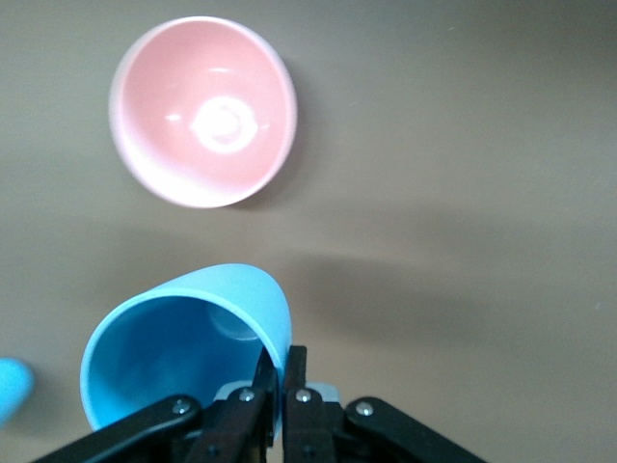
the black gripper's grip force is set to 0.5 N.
### depth check: pixel (272, 419) beyond pixel (491, 390)? Write 1 for yes and 0 for no.
0

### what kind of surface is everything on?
a plain, smooth greyish surface

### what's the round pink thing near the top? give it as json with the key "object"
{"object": "bowl"}

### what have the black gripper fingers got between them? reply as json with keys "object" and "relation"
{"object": "light blue cup", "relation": "wall is between the gripper fingers"}

### what is distance of the pink bowl at pixel (202, 112) to the camera
In centimeters, please.
30.9cm

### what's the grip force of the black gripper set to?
the gripper's grip force is set to 0.5 N.

